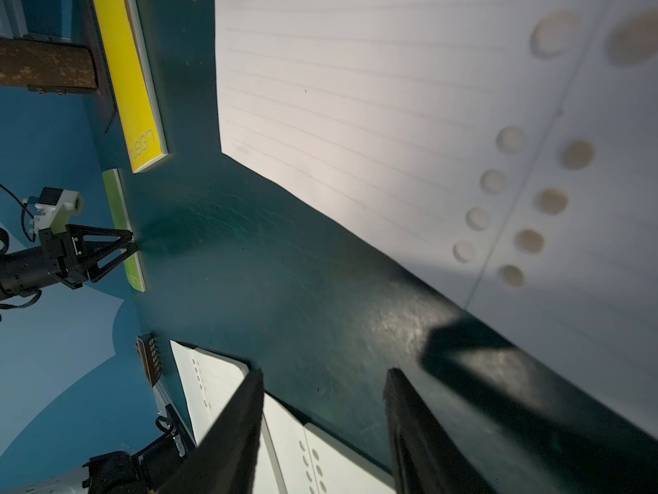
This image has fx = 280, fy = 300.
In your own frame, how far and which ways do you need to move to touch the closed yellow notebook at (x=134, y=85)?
18.0 centimeters to the left, 9.2 centimeters up and 23.8 centimeters forward, relative to the hand.
